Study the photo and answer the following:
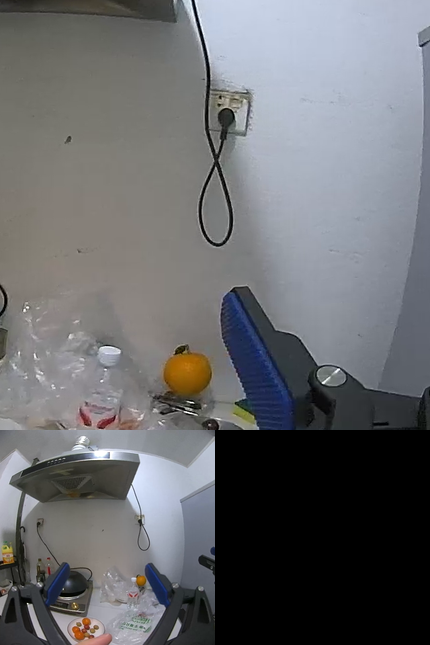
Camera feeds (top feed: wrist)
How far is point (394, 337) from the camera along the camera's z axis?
2.245 ft

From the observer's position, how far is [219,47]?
84.9 centimetres

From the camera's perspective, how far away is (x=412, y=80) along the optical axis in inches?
34.52

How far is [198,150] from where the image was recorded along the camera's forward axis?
857mm

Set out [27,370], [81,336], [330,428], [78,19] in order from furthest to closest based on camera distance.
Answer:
[78,19] > [81,336] > [27,370] > [330,428]

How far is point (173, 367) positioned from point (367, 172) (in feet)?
1.885

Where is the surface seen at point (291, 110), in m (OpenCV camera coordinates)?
(0.170, -0.217, 0.864)

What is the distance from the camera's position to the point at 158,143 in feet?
2.793

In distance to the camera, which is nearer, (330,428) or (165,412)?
(330,428)

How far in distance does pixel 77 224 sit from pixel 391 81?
2.580ft

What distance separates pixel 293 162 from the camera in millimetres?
869

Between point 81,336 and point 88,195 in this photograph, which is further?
point 88,195

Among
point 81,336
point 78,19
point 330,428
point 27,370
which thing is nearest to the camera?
point 330,428

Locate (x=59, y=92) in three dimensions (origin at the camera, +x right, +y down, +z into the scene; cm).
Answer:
(-33.5, -27.1, 83.4)

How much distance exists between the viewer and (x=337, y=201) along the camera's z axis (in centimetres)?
87.8

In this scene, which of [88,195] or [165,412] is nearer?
[165,412]

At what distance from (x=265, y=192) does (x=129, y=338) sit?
42.8 cm

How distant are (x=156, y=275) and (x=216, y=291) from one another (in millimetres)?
131

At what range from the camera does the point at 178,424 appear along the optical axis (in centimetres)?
54.7

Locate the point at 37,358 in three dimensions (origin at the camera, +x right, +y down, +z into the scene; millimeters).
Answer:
(-254, 222, 555)

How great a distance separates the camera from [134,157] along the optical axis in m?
0.850

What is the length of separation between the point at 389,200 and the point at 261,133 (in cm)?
33.4

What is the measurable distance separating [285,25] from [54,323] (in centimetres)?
77.7
